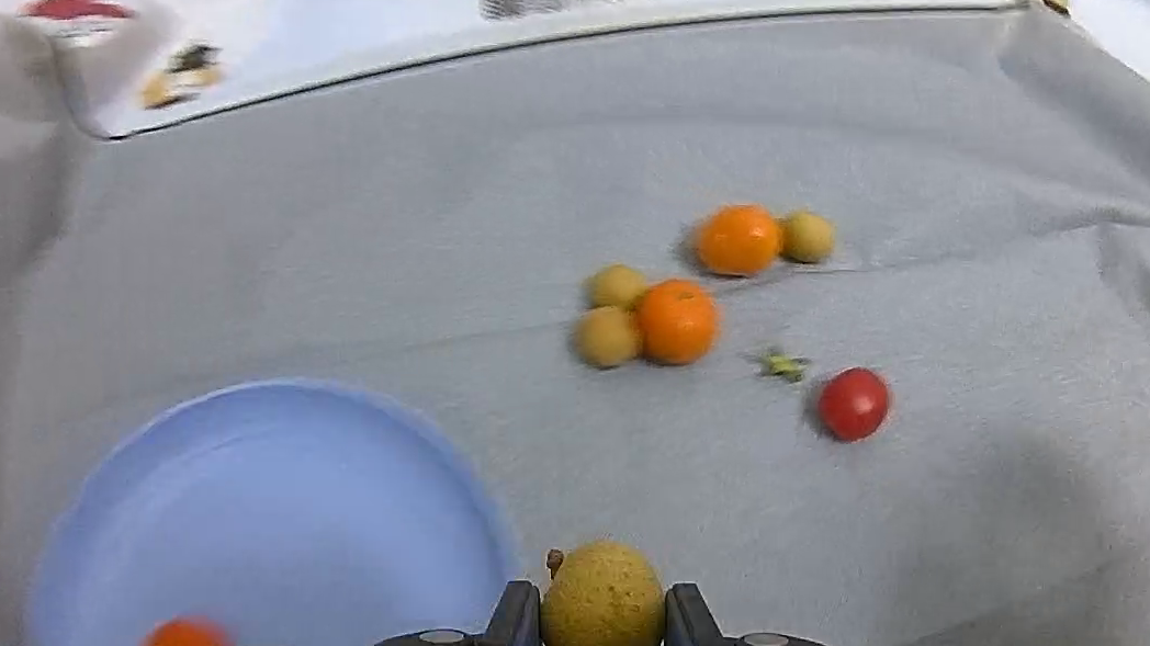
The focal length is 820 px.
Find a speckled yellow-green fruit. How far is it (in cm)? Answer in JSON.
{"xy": [607, 600], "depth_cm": 13.1}
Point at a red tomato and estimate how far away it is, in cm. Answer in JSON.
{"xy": [857, 401], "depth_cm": 34.2}
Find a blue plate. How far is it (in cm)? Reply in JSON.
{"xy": [308, 516], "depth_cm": 31.0}
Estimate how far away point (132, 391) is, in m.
0.335
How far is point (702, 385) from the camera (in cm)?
36.4
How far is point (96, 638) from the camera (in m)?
0.268
